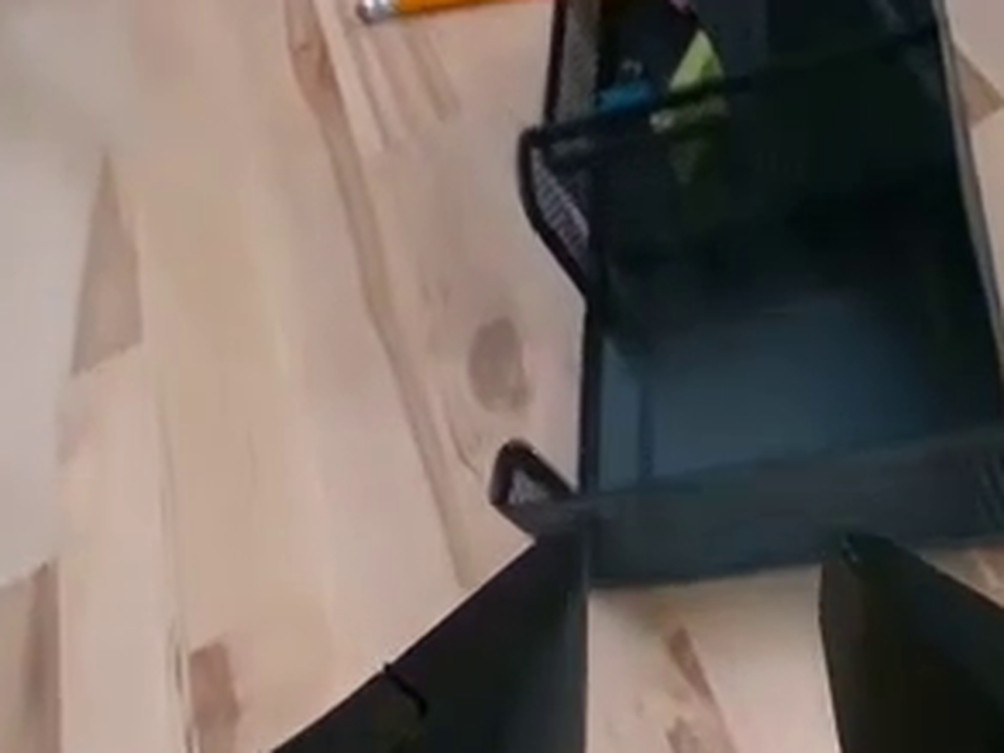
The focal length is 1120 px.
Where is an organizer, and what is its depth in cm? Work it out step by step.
Pixel: (747, 197)
Endpoints: (521, 189), (961, 135)
Size in the image = sqrt((961 - 521)**2 + (189 - 135)**2) = 443 px
Real size ~ 10.9 cm
Distance = focal length * real size / size in the image = 1120 * 10.9 / 443 = 27.6 cm
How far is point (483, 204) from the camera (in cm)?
35.3
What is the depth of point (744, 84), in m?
0.262
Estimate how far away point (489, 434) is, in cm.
30.6
